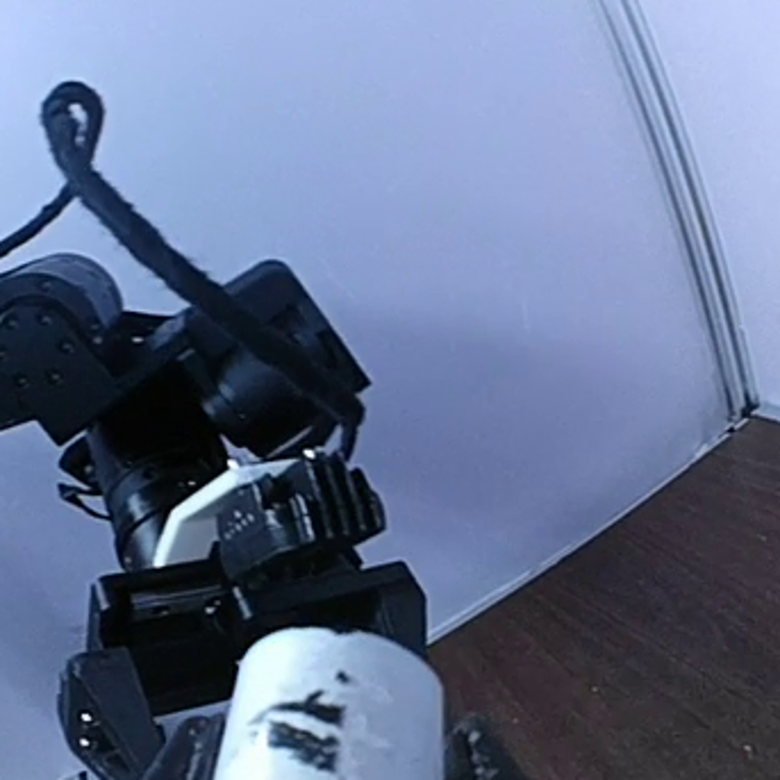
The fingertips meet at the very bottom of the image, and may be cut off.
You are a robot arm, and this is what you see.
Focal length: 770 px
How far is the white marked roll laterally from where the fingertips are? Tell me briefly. Just about 0.1 cm to the left.
